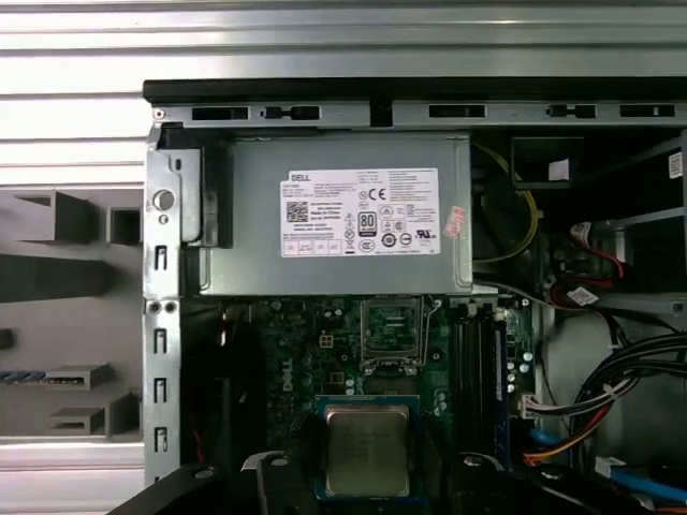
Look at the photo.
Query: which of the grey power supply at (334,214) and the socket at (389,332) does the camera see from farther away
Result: socket
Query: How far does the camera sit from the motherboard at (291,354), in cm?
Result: 34.6
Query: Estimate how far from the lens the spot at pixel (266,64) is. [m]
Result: 0.370
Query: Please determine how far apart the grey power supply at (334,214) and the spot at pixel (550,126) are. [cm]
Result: 11.2
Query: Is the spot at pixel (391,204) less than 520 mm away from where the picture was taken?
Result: Yes
